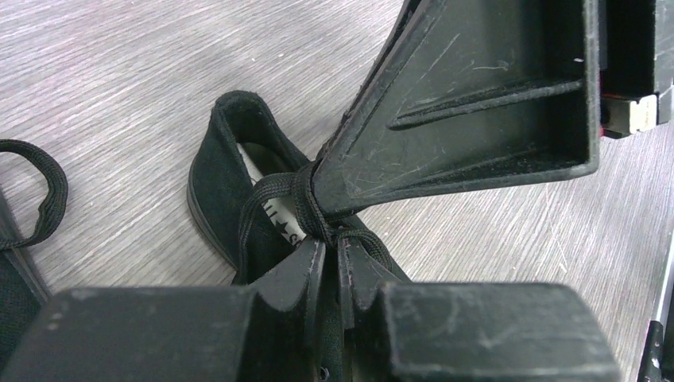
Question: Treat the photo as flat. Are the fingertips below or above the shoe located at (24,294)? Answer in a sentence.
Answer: In the photo, the fingertips are above the shoe located at (24,294).

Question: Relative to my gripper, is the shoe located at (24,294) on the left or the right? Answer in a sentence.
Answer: The shoe located at (24,294) lies to the gripper's left.

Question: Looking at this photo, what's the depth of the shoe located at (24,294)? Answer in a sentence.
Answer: The scene depth at the shoe located at (24,294) is 12.9 cm.

